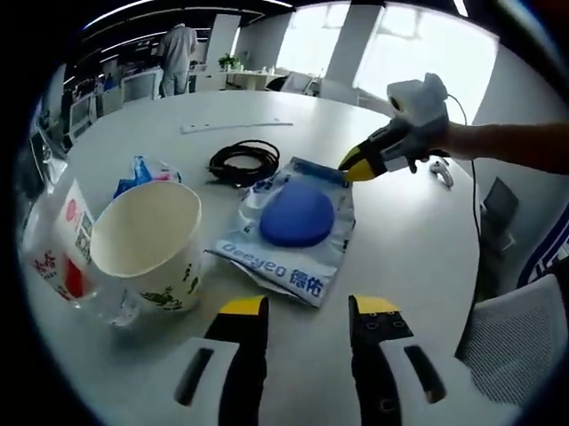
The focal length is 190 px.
Operator: Which of pixel (x=393, y=222) and the paper cup is the camera farther from? Answer in a sentence. Write "None" for anything that's not in the picture.
Robot: Between the paper cup and pixel (x=393, y=222), the one that lies farther from the camera is pixel (x=393, y=222).
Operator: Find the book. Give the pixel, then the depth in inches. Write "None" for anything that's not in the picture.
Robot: None
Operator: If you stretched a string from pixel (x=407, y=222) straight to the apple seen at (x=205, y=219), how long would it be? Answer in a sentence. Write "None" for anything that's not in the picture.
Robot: None
